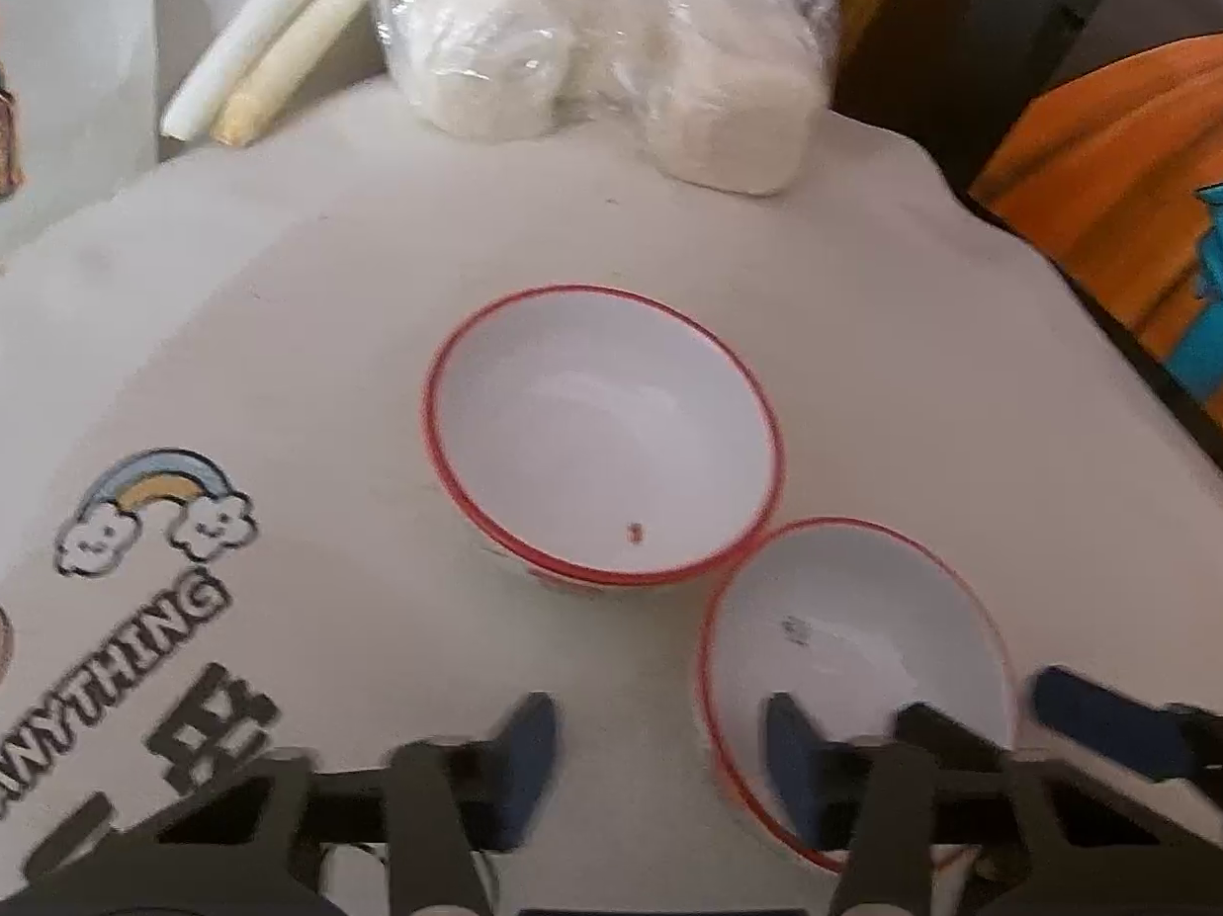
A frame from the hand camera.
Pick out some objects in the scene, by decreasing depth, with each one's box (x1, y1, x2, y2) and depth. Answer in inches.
- white bowl with red rim: [423, 285, 783, 589]; 7.8 in
- white bowl with red rim: [697, 517, 1018, 871]; 7.5 in

